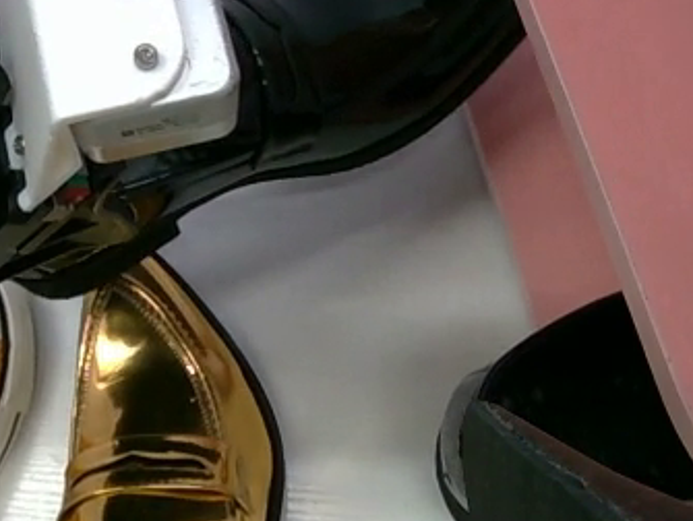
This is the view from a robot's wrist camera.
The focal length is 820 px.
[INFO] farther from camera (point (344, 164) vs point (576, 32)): point (344, 164)
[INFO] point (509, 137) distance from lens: 455 mm
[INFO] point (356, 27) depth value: 352 mm
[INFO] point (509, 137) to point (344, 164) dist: 103 mm
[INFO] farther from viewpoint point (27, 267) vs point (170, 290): point (170, 290)
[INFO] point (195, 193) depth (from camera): 366 mm
